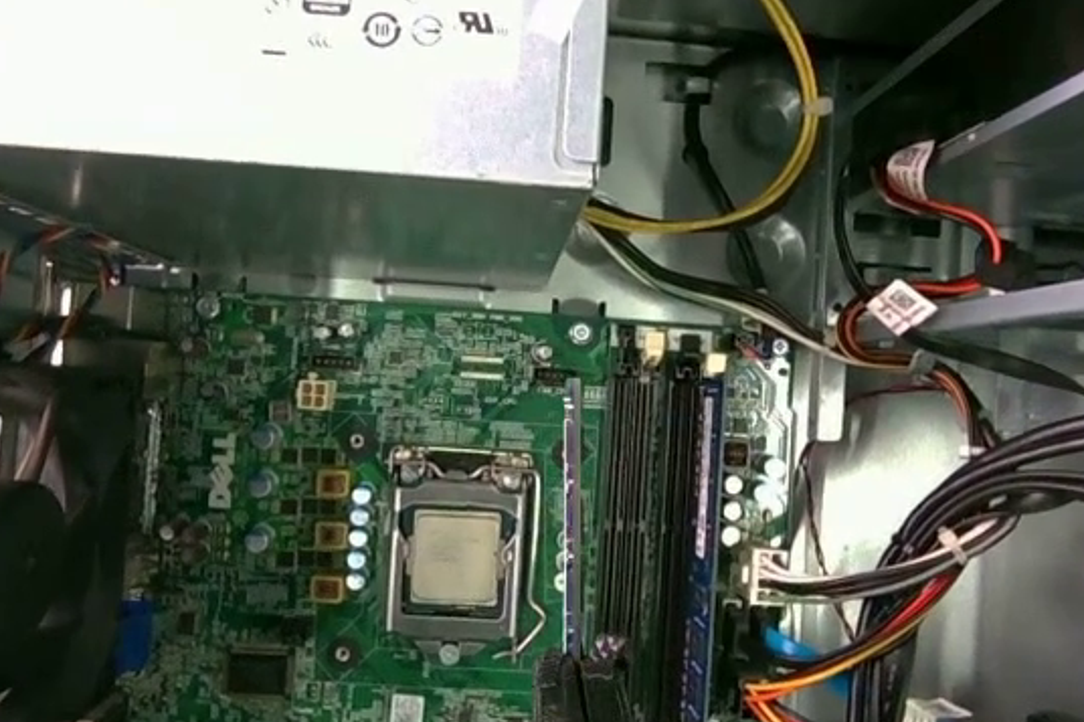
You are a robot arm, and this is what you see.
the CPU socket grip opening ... 4.6 cm
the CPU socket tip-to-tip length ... 6.9 cm
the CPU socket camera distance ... 28.1 cm
